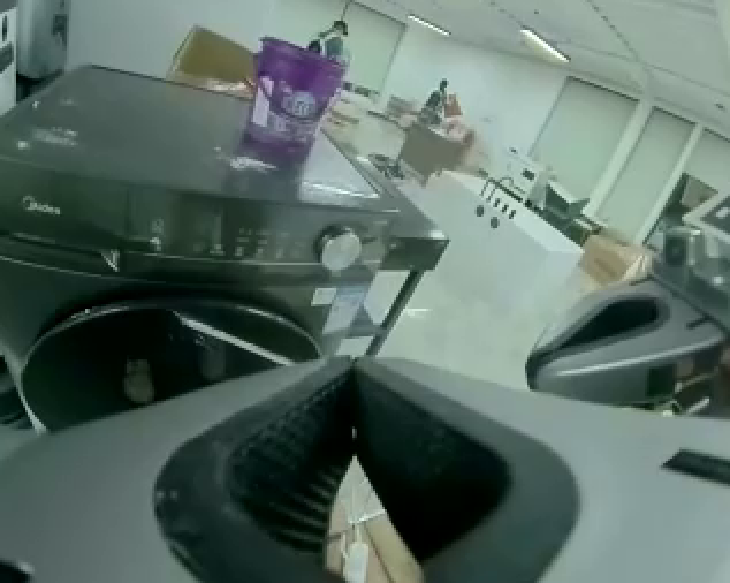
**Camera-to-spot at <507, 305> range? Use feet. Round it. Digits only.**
10

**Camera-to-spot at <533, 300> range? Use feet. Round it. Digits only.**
10

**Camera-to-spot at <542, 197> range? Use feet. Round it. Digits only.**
17

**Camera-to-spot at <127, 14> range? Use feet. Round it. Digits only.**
3

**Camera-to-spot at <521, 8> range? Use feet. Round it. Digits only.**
12

